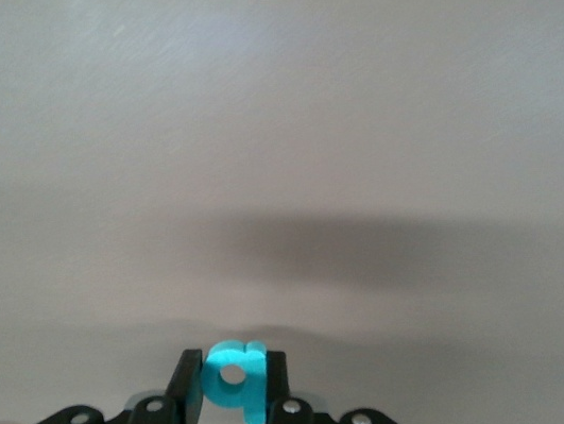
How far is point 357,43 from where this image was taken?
173 mm

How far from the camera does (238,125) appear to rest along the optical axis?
0.177 meters

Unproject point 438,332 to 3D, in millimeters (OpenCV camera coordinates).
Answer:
(74, 57, 195)

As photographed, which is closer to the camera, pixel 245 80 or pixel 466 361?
pixel 245 80

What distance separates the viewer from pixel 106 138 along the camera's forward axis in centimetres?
17.6

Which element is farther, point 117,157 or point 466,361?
point 466,361

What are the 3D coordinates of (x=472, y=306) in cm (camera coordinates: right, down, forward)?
(8.9, 4.4, 19.4)

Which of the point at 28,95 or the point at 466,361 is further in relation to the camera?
the point at 466,361

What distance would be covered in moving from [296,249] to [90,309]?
0.334ft

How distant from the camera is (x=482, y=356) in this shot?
198 mm

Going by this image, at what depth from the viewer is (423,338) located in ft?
0.642

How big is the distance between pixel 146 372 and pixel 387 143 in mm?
156

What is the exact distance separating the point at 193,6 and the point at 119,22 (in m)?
0.032

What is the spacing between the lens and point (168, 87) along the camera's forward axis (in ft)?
0.569

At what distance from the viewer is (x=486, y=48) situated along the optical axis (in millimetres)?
175

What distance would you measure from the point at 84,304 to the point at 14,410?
0.071 metres

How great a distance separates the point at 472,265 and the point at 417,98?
7.9 centimetres

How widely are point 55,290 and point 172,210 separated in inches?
2.71

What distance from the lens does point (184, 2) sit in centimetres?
16.8

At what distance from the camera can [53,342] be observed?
7.52 inches

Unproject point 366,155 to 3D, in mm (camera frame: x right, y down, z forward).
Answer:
(37, -24, 181)
